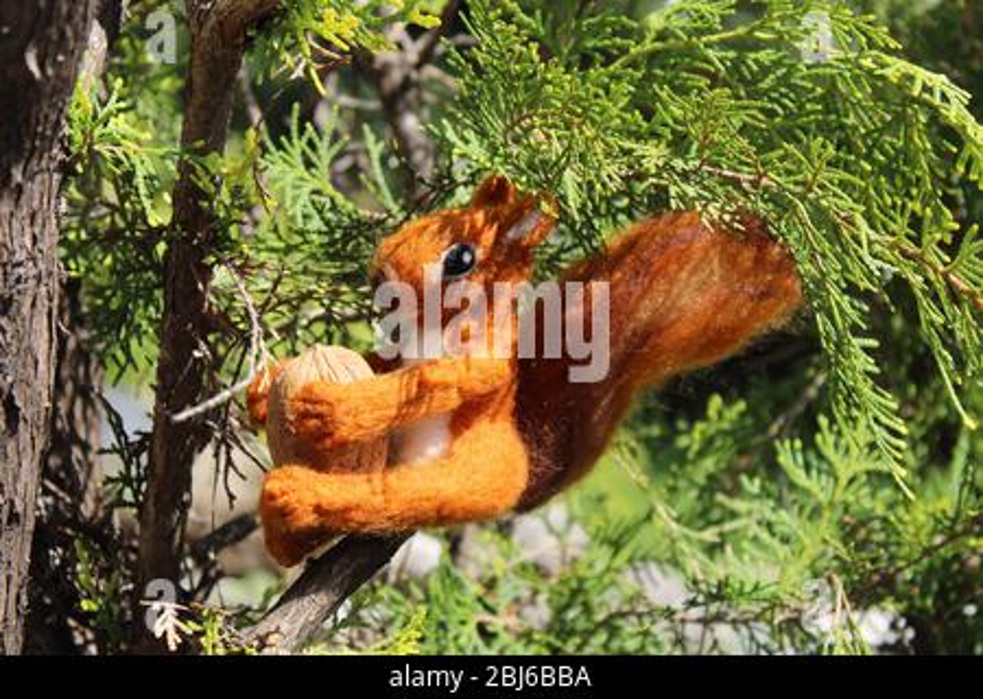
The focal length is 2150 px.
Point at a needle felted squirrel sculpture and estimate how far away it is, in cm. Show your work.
Position in the image: (512, 396)
Edge pixels: (263, 510), (770, 239)
Apparent size = sqrt((770 - 263)**2 + (510 - 239)**2) = 575 px
Real size ~ 17.0 cm
Depth = focal length * real size / apparent size = 2150 * 17.0 / 575 = 63.6 cm
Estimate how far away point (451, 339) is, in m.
0.627
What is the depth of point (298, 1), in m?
0.616
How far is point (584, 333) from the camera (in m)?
0.643
